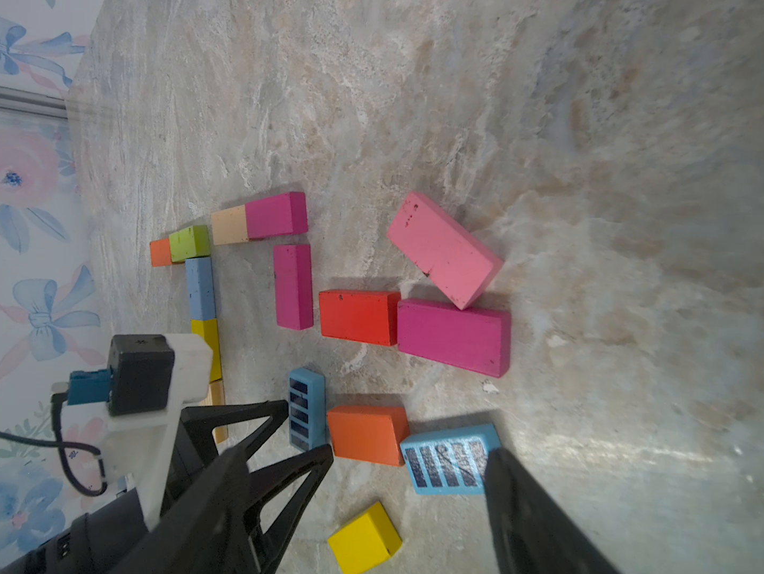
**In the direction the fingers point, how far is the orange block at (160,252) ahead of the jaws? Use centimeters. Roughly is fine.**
Around 32 centimeters forward.

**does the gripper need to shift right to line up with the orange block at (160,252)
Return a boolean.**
False

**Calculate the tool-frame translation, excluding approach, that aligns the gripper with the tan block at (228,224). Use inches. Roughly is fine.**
To center the tan block at (228,224) on the tool axis, the gripper moves 5 inches to the left and 1 inch down.

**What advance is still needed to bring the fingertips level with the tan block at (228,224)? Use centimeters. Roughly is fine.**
24 centimeters in the pointing direction.

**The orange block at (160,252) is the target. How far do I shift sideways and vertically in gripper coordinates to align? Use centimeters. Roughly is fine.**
You'd move 25 centimeters to the left and 9 centimeters down.

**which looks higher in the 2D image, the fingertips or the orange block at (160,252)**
In the 2D image, the orange block at (160,252) appears higher than the fingertips.

